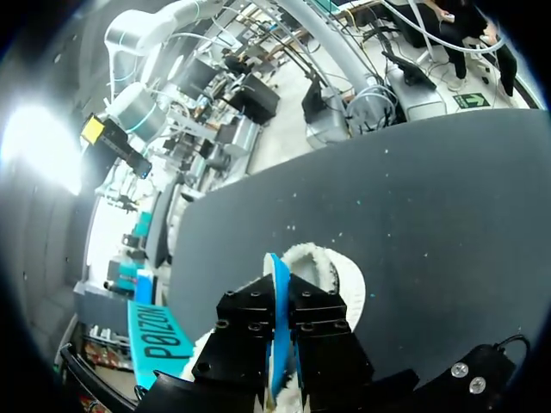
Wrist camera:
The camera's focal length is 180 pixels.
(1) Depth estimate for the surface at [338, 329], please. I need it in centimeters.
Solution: 6.4 centimeters.
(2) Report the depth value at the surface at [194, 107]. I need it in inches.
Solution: 76.6 inches.
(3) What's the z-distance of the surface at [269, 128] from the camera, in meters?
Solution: 1.911 meters.
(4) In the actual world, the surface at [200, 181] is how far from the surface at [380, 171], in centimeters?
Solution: 313.9 centimeters.
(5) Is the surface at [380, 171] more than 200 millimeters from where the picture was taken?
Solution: No.
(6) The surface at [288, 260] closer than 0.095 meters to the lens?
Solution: No.
